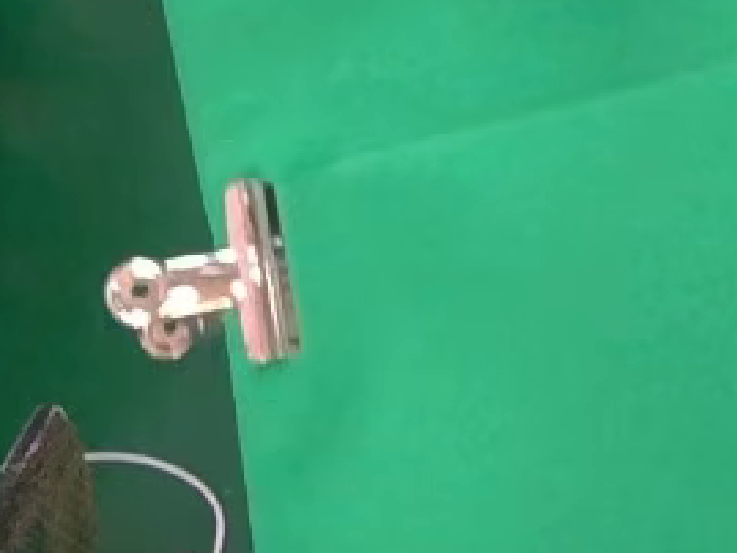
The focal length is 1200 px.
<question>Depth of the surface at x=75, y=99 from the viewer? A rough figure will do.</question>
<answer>1487 millimetres</answer>
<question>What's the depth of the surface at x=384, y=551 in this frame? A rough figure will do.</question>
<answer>388 millimetres</answer>
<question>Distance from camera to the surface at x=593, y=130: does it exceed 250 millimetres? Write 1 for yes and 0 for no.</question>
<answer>1</answer>
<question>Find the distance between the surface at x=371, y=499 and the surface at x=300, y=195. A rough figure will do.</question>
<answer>123 millimetres</answer>
